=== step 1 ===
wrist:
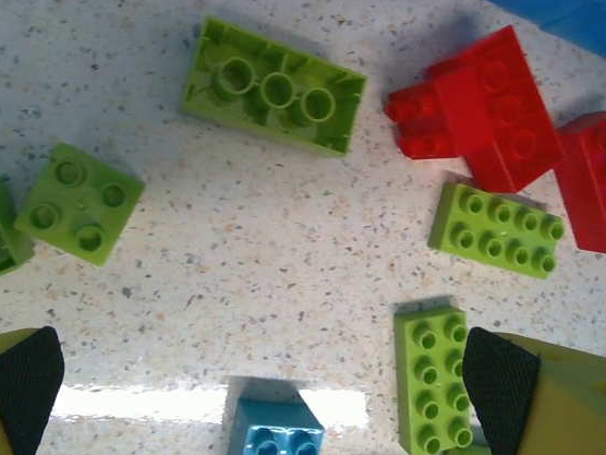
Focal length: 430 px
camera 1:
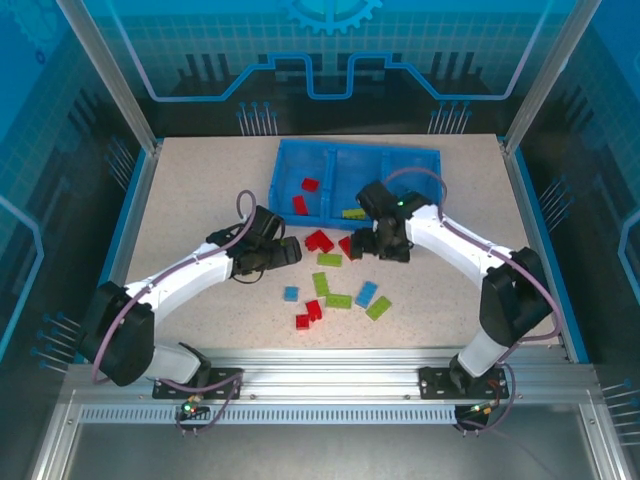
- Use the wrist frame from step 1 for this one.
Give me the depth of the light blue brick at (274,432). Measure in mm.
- 161 millimeters.
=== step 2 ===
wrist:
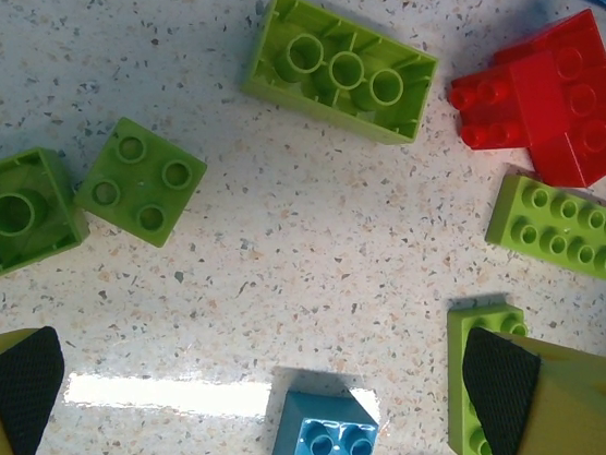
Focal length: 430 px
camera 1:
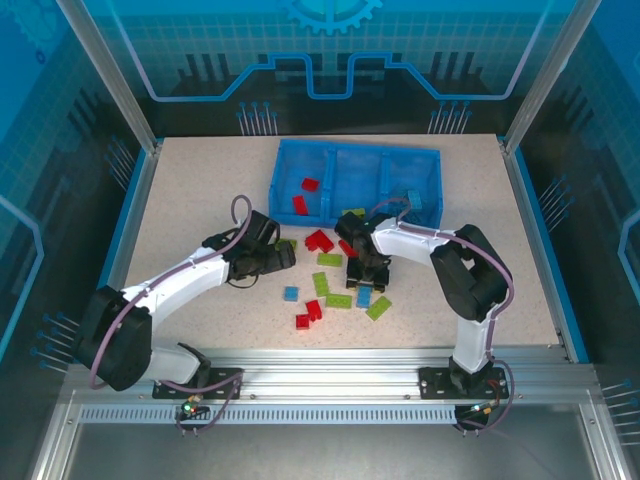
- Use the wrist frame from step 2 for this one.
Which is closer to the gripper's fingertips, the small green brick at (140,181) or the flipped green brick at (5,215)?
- The small green brick.
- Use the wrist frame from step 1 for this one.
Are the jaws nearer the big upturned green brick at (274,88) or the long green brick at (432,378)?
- The big upturned green brick.
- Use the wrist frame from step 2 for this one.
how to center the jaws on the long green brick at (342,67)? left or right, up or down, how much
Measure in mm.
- Right: 28 millimeters, up: 45 millimeters.
